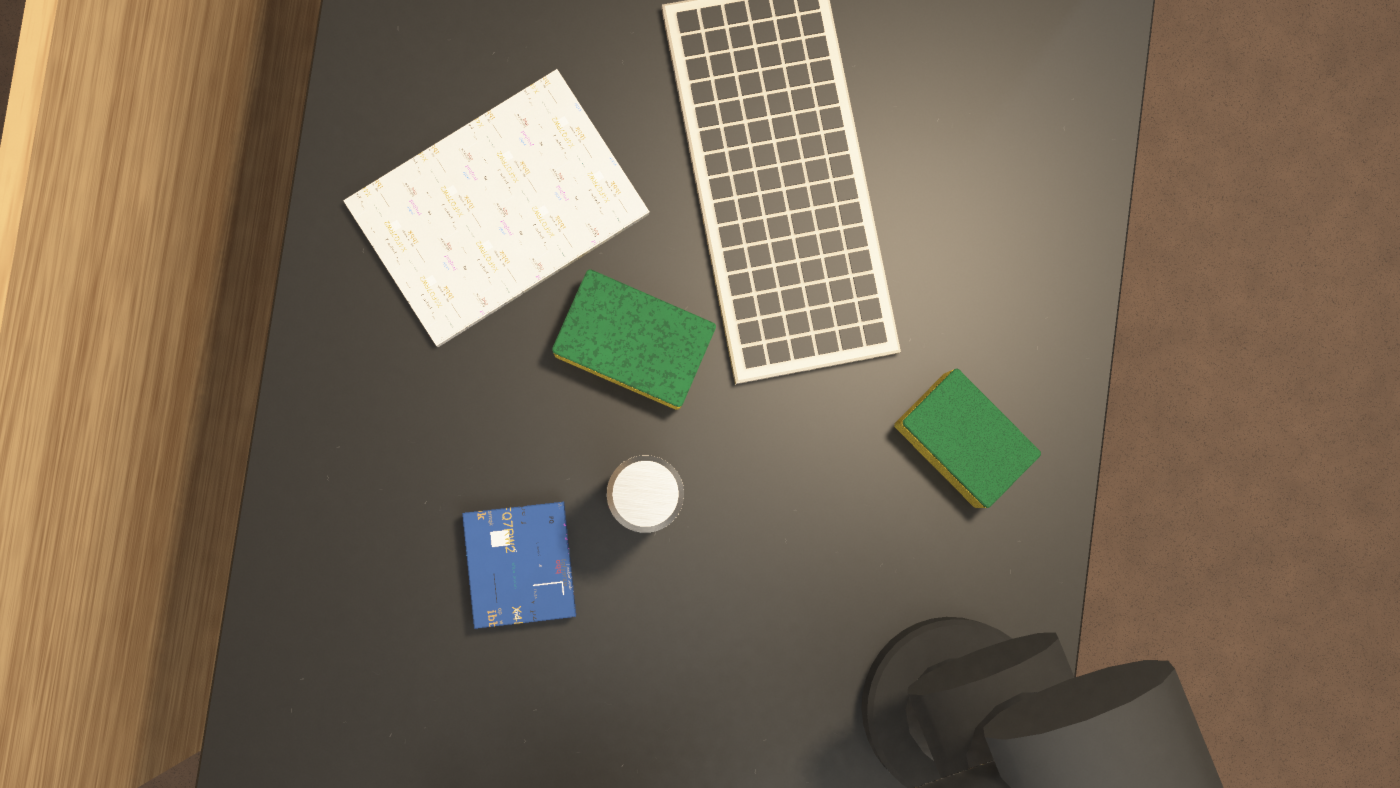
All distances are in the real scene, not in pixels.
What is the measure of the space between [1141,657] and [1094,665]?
0.208 ft

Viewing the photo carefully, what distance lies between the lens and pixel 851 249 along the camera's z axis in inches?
47.63

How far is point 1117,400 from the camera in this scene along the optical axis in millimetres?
2064

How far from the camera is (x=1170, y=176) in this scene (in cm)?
209.0

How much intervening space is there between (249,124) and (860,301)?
2.202 ft

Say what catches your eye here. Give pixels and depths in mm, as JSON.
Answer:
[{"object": "sponge", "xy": [633, 339], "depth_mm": 1171}, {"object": "keyboard", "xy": [780, 185], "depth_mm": 1207}]

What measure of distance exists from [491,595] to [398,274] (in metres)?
0.254

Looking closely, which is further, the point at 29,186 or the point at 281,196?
the point at 281,196

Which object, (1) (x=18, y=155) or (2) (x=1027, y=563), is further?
(2) (x=1027, y=563)

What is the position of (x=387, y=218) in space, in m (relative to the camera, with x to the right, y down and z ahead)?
(-0.238, -0.134, 1.194)

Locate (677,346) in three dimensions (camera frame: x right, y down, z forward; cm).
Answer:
(-1.7, -3.6, 117.3)

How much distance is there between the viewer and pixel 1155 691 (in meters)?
0.769

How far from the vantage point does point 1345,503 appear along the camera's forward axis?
2.071 metres

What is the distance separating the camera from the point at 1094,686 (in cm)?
82.2

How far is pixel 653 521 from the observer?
1.067 meters

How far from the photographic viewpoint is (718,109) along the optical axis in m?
1.212

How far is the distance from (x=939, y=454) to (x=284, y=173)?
0.859 metres

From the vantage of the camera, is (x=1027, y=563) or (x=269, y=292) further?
(x=269, y=292)
